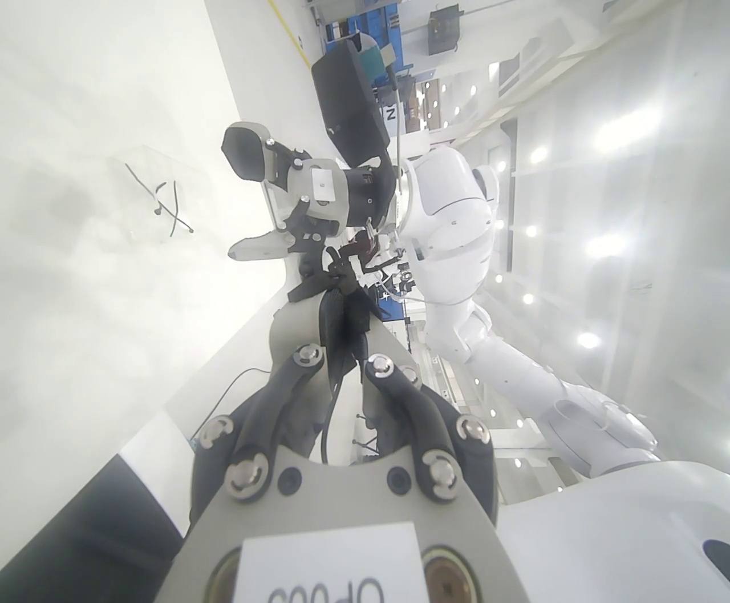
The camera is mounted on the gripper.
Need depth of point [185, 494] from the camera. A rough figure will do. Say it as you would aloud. Six hundred forty-five millimetres.
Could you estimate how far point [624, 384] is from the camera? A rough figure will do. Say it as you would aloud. Three thousand eight hundred nineteen millimetres.
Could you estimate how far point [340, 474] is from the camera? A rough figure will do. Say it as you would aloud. Sixty-two millimetres.
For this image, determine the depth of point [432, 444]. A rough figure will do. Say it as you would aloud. Sixty-six millimetres.
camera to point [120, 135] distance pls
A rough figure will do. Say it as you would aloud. Two hundred seventy-four millimetres.
